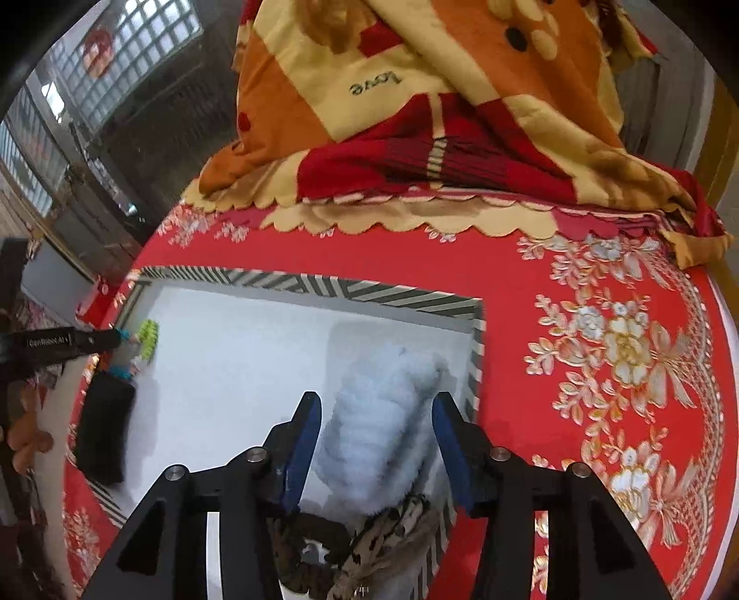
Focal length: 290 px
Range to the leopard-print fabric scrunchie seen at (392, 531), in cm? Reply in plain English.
The camera is separated from the leopard-print fabric scrunchie seen at (392, 531) by 10.8 cm.
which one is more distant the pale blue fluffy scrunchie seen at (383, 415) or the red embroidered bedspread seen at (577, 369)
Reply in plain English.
Between the pale blue fluffy scrunchie seen at (383, 415) and the red embroidered bedspread seen at (577, 369), the greater distance from the camera belongs to the red embroidered bedspread.
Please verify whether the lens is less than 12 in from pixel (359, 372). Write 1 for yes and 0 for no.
1
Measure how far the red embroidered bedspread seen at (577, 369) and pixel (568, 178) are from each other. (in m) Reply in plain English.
The segment joining the red embroidered bedspread seen at (577, 369) and pixel (568, 178) has a length of 0.181 m.
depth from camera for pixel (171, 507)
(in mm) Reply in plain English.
The z-distance from the camera to pixel (171, 507) is 49 mm.
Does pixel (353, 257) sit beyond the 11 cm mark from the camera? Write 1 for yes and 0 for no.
1
